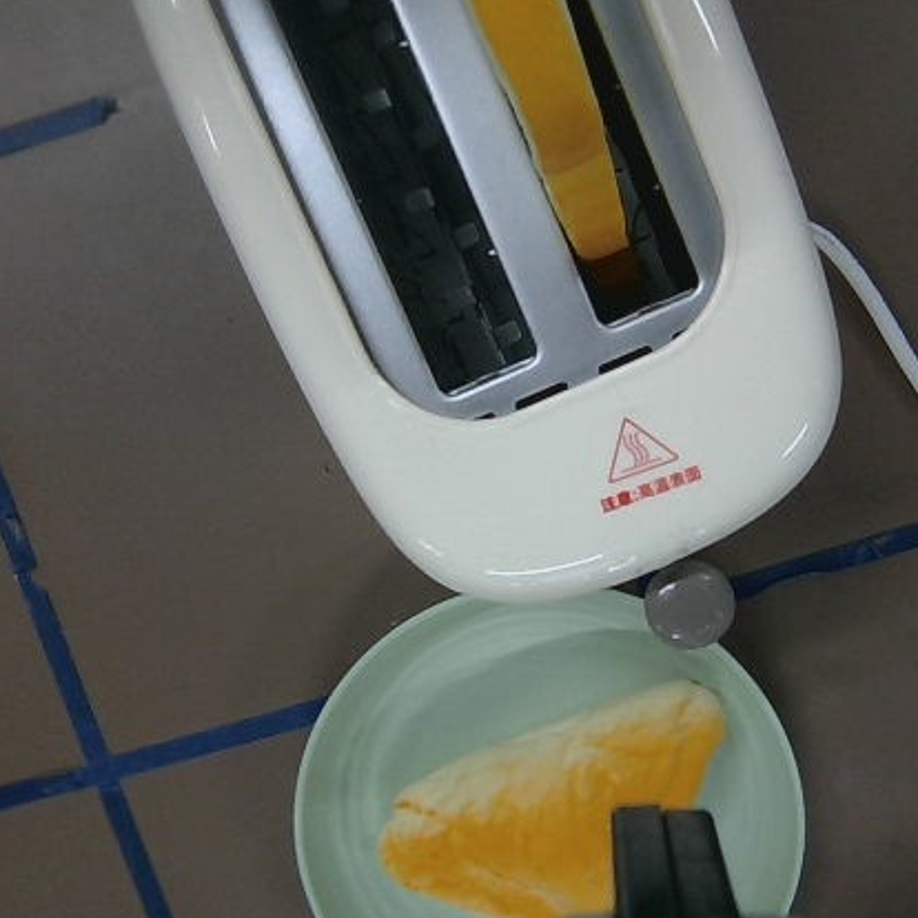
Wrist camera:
**Aligning with the toaster located at [537, 413]. Lateral correction? Vertical correction?**
Roughly 2.3 cm to the left and 6.9 cm up.

**Still short of the toaster located at [537, 413] after the jaws advance 4 cm straight ahead?**
Yes

